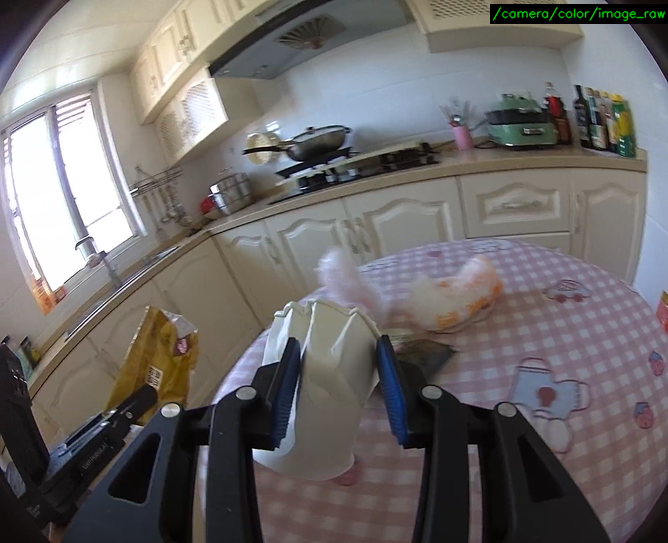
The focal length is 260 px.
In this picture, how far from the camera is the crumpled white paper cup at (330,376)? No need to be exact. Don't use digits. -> Ten centimetres
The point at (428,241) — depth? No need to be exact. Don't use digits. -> Eighty-six centimetres
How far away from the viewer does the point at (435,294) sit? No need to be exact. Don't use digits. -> Twenty-seven centimetres
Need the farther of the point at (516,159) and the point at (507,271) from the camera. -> The point at (516,159)
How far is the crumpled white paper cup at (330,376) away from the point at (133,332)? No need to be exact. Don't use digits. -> One hundred eighteen centimetres
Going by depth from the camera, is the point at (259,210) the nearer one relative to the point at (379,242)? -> No
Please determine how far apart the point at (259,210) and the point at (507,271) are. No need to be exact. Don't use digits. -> One hundred five centimetres
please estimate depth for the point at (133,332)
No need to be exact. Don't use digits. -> Eighty-five centimetres
